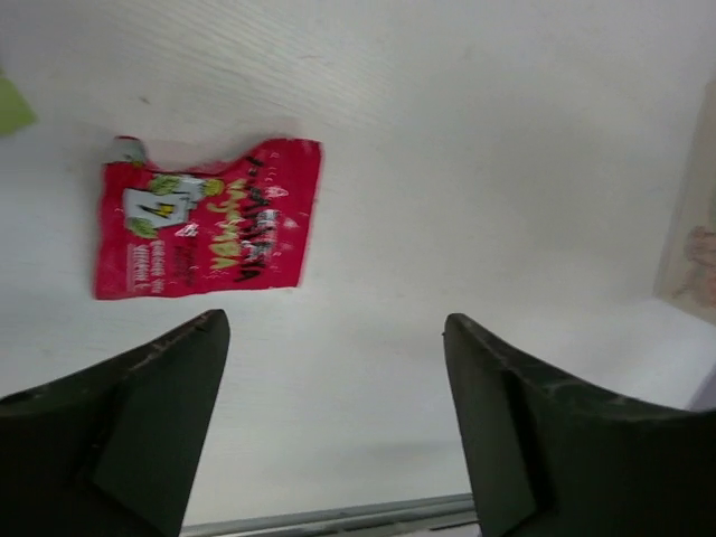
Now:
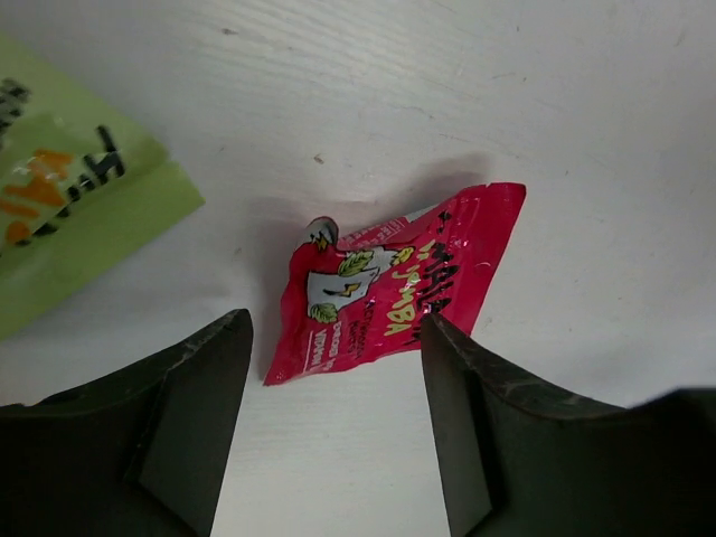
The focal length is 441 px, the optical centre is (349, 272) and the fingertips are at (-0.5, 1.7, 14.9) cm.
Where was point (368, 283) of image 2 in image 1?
[185, 209]
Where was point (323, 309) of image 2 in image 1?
[140, 223]
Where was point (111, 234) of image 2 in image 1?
out of view
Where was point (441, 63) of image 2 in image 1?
[252, 37]
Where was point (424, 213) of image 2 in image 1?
[238, 157]
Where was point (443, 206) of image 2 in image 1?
[253, 153]
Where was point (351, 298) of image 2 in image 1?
[170, 220]
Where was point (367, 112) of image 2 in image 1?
[188, 68]
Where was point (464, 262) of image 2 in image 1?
[285, 211]
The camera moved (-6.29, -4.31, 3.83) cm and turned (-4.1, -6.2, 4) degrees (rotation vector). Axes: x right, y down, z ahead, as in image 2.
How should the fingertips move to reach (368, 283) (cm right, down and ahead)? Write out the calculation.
In image 1: (185, 209)
Lens distortion: small
With the camera's turn undone = (185, 209) rotated by (4.1, 6.2, -4) degrees = (231, 189)
Shift in x = 231 - 368 = -137 px
Pixels from centre = 231 - 349 = -118 px
Depth = (focal length * move right - pixels from centre * move ahead) / shift = (441 * (-6.29) - (-118) * 3.83) / (-137) = (-2773.89 - (-451.94)) / (-137) = -2321.95 / (-137) = 16.9 cm
Right of the camera = (x - centre x) * depth / focal length = (368 - 349) * 16.9 / 441 = 0.7 cm
Down from the camera = (y - centre y) * depth / focal length = (283 - 272) * 16.9 / 441 = 0.4 cm
From the fingertips = (right, down, depth) - fingertips = (0.7, 0.4, 16.9) - (-0.5, 1.7, 14.9) = (1.2, -1.3, 2.0) cm
Between the fingers? no
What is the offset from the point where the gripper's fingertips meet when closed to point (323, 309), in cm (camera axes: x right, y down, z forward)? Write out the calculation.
In image 1: (140, 223)
Lens distortion: small
With the camera's turn undone = (140, 223) rotated by (4.1, 6.2, -4) degrees = (190, 206)
Shift in x = 190 - 323 = -133 px
Pixels from centre = 190 - 349 = -159 px
Depth = (focal length * move right - pixels from centre * move ahead) / shift = (441 * (-6.29) - (-159) * 3.83) / (-133) = (-2773.89 - (-608.97)) / (-133) = -2164.92 / (-133) = 16.3 cm
Right of the camera = (x - centre x) * depth / focal length = (323 - 349) * 16.3 / 441 = -1.0 cm
Down from the camera = (y - centre y) * depth / focal length = (309 - 272) * 16.3 / 441 = 1.4 cm
From the fingertips = (right, down, depth) - fingertips = (-1.0, 1.4, 16.3) - (-0.5, 1.7, 14.9) = (-0.5, -0.3, 1.4) cm
Between the fingers? maybe
